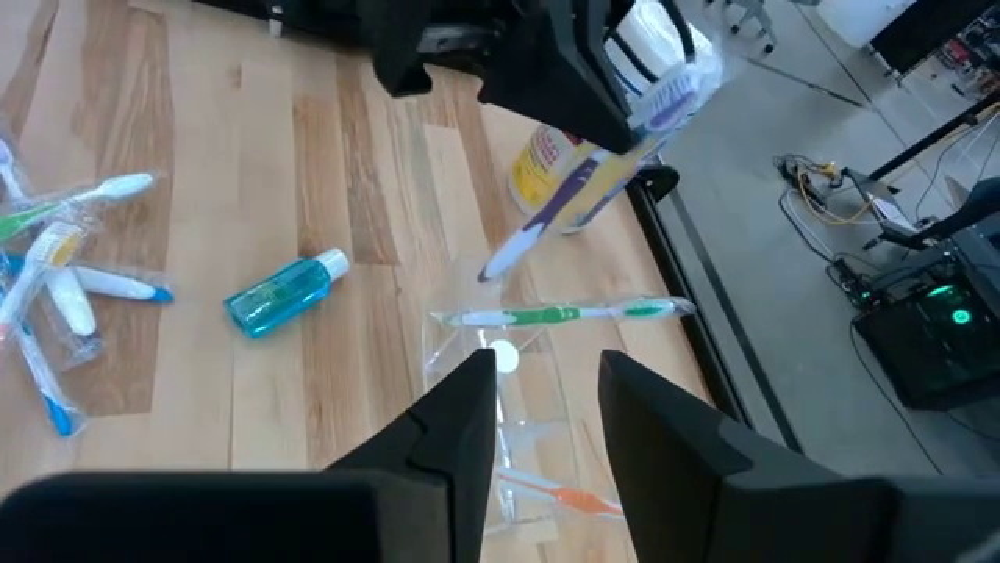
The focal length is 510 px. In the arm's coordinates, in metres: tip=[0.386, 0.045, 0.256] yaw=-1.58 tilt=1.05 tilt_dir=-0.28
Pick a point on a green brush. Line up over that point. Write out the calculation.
Green brush: at (563, 315)
Where the gripper would land: (325, 550)
Error right in the picture ≈ 0.115 m
Error up in the picture ≈ 0.141 m
Picture right, in the arm's axes = (cos(yaw), sin(yaw)) = (cos(-1.58), sin(-1.58)) = (-0.009, -1.000)
Picture up, in the arm's axes = (-sin(yaw), cos(yaw)) = (1.000, -0.009)
Move = error right × picture right + error up × picture up = 0.115 × (-0.009, -1.000) + 0.141 × (1.000, -0.009) = (0.140, -0.116) m
Target = tip + move = (0.386, 0.045) + (0.140, -0.116) = (0.526, -0.071) m
Distance to move = √(0.140² + (-0.116)²) = 0.182 m
Lined up before moving (within 0.02 m)? 0.182 ≥ 0.02, so no
